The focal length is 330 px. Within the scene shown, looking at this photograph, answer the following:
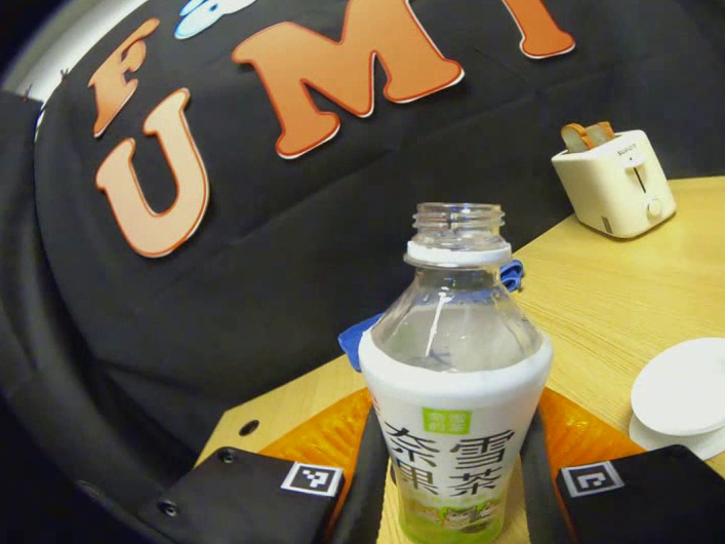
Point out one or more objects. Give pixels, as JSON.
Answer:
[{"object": "open teacup", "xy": [694, 387]}, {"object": "uncapped water bottle", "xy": [454, 387]}]

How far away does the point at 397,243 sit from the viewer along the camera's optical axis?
0.59 meters

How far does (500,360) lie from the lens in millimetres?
80

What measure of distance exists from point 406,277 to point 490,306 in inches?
20.45

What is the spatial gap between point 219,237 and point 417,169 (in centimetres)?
39.4

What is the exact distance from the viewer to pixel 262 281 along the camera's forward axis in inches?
23.62

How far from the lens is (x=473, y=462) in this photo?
0.09m

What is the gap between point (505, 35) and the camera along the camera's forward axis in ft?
1.51

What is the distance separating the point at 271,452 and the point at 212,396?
0.70 metres

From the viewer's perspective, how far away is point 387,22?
18.08 inches

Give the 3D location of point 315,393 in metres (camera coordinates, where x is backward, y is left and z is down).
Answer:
(-0.566, 0.098, 0.251)

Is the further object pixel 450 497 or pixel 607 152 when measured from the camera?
pixel 607 152

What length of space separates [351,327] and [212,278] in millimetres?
292

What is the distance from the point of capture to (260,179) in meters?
0.55

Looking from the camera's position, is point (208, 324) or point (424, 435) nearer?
point (424, 435)

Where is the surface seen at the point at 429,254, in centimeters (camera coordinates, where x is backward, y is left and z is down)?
(-9.0, -1.9, -0.6)

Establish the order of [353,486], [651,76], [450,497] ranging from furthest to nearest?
1. [651,76]
2. [450,497]
3. [353,486]

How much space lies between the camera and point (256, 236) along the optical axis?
58.0 centimetres
